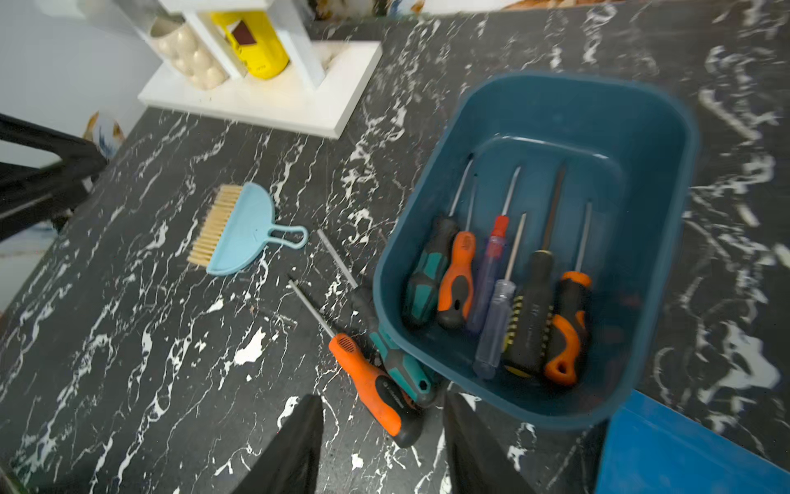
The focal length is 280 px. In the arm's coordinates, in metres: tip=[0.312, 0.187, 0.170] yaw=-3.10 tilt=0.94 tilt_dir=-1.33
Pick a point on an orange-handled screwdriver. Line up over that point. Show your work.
Orange-handled screwdriver: at (391, 405)
Spot straight below the gripper: (430, 399)
Offset right in the image ≈ -0.029 m
Offset up in the image ≈ -0.004 m
Image right, in the arm's axes = (cos(yaw), sin(yaw)) = (cos(-3.10), sin(-3.10)) = (-0.999, -0.042)
Image up, in the arm's axes = (-sin(yaw), cos(yaw)) = (0.042, -0.999)
Move = offset right · image right + offset up · image up = -0.029 · (-0.999, -0.042) + (-0.004) · (0.042, -0.999) = (0.029, 0.005) m
Target = tip + move = (0.312, 0.187) + (0.029, 0.005) = (0.341, 0.192) m
Distance to move = √(0.029² + 0.005²) = 0.029 m
Already lined up (within 0.02 m)? 0.029 ≥ 0.02, so no
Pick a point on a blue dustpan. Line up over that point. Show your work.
Blue dustpan: at (245, 237)
Spot straight below the gripper: (430, 399)
Offset right in the image ≈ -0.222 m
Offset up in the image ≈ 0.167 m
Image right, in the arm's axes = (cos(yaw), sin(yaw)) = (cos(-3.10), sin(-3.10)) = (-0.999, -0.042)
Image up, in the arm's axes = (-sin(yaw), cos(yaw)) = (0.042, -0.999)
Move = offset right · image right + offset up · image up = -0.222 · (-0.999, -0.042) + 0.167 · (0.042, -0.999) = (0.229, -0.158) m
Target = tip + move = (0.312, 0.187) + (0.229, -0.158) = (0.541, 0.029) m
Distance to move = √(0.229² + (-0.158)²) = 0.278 m
Already lined up (within 0.02 m)? 0.278 ≥ 0.02, so no
